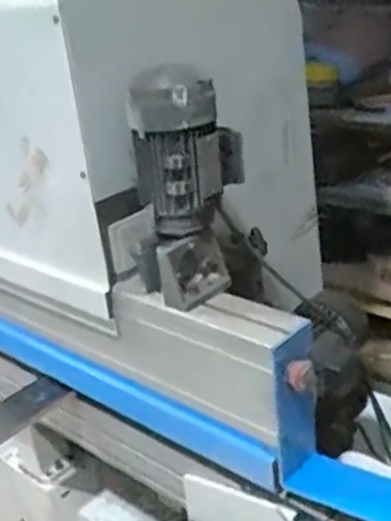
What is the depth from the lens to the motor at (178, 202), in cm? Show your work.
Opposite edges: (182, 65), (189, 310)
Actual size parallel to the image plane ≈ 33.6 cm
Size in pixels = √((189 - 182)² + (310 - 65)²) = 245 px
Focal length ≈ 700 px
Distance = focal length · actual size / size in pixels = 700 · 33.6 / 245 = 96.0 cm
